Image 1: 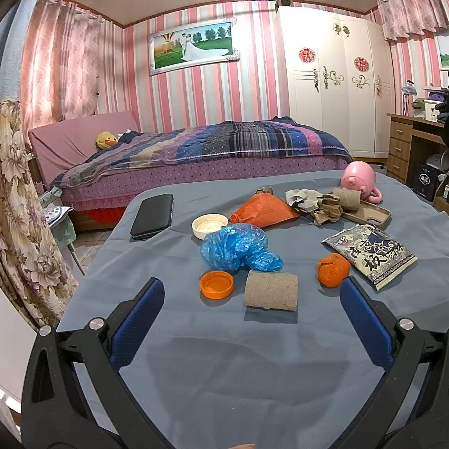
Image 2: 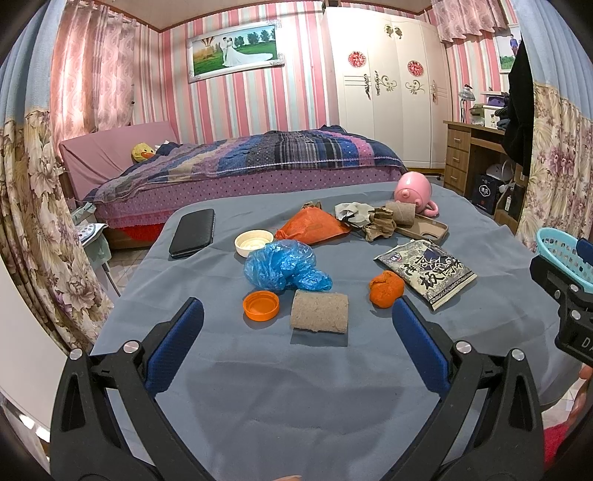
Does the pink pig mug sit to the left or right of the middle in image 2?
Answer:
right
